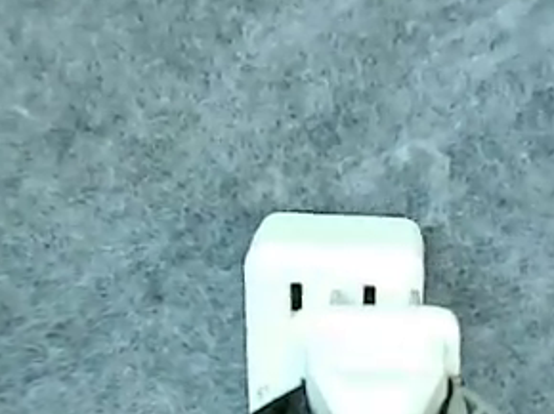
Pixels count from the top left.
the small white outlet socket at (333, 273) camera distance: 14.1 cm
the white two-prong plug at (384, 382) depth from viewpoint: 12.2 cm
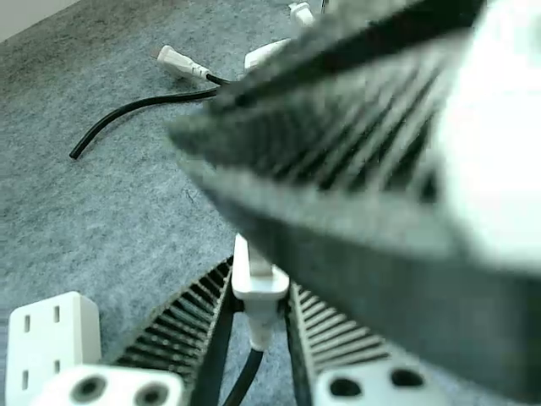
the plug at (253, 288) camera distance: 10.6 cm
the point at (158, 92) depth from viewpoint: 27.9 cm
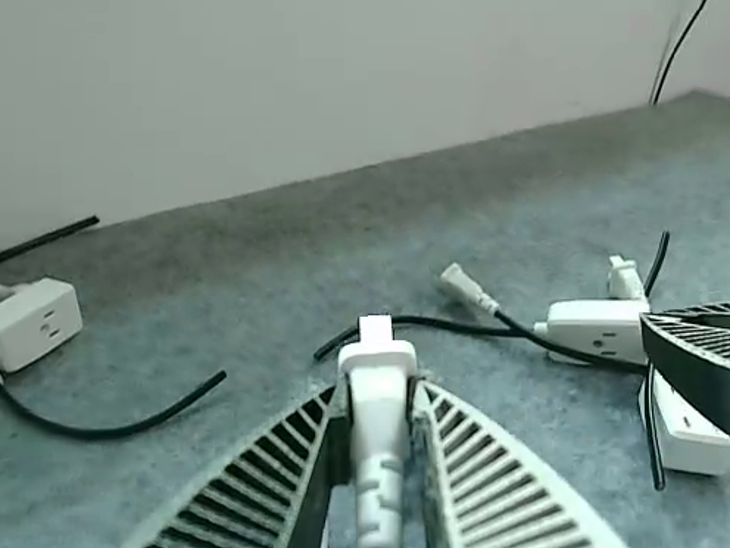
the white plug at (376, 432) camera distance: 12.4 cm
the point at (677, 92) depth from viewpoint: 67.0 cm
